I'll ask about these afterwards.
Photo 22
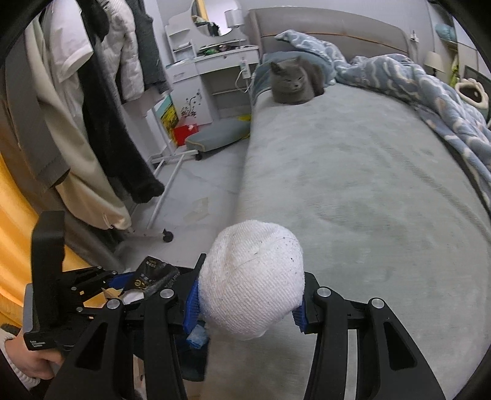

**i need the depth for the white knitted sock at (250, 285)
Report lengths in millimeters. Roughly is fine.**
around 73 mm

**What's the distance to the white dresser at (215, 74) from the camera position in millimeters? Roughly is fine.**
around 1298 mm

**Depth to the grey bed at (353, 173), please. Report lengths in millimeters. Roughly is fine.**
around 239 mm

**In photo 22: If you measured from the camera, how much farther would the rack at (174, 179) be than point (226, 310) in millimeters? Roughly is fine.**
around 1045 mm

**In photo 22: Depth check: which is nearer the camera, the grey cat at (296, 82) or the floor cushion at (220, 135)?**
the grey cat

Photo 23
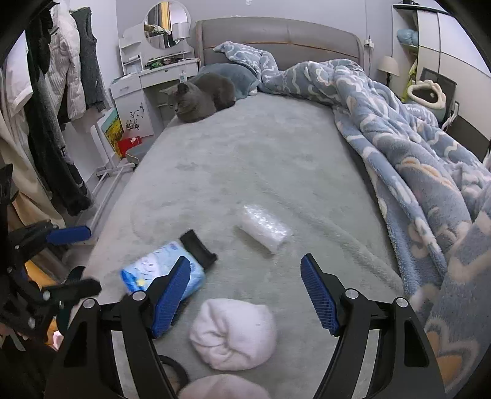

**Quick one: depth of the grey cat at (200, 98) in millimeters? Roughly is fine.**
around 522 mm

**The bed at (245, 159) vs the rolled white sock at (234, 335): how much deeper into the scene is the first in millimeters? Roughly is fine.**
around 241 mm

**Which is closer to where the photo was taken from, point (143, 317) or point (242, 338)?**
point (143, 317)

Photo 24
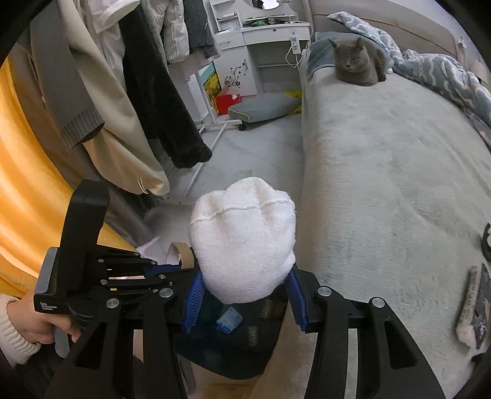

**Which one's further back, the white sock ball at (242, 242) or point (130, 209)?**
point (130, 209)

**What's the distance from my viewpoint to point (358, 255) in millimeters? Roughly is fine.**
around 137 mm

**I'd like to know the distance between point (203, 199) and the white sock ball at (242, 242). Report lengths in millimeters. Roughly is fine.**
around 35 mm

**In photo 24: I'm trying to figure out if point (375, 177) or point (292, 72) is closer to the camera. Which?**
point (375, 177)

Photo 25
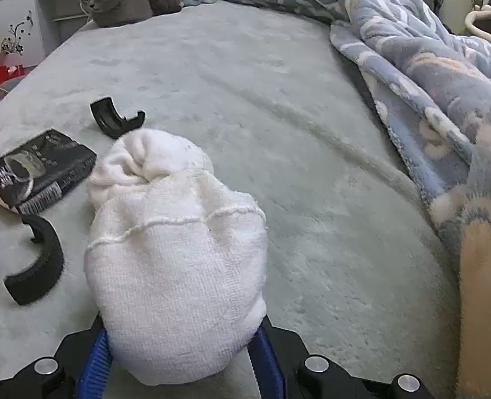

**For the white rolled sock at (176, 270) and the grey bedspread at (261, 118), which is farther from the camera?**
the grey bedspread

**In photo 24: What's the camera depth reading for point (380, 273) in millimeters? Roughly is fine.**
around 116 mm

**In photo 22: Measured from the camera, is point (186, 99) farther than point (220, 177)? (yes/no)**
yes

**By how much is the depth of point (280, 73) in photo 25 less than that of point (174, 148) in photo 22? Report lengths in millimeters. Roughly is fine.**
936 mm

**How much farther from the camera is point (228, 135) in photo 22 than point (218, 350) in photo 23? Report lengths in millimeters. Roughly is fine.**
1118 mm

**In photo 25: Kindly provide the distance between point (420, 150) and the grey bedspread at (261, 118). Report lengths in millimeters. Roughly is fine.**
around 147 mm

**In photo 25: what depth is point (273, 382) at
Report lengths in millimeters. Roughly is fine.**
around 76 mm

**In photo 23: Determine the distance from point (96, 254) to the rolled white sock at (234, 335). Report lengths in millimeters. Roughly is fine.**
around 247 mm

